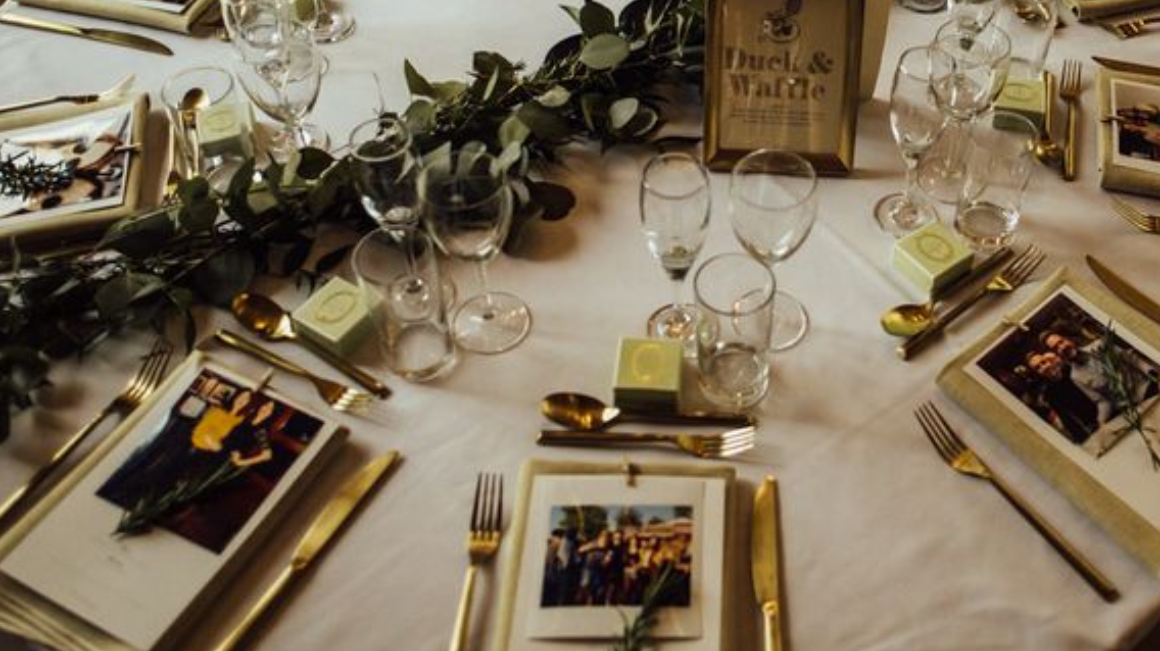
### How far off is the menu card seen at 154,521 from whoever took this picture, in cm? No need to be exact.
roughly 102 centimeters

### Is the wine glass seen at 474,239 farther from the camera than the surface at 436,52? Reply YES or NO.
NO

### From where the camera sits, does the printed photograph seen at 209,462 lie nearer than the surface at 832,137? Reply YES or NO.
YES

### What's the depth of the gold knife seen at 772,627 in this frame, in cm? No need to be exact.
roughly 95 centimeters

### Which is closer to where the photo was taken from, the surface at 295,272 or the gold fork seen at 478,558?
the gold fork seen at 478,558

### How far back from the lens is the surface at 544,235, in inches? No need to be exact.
roughly 48 inches

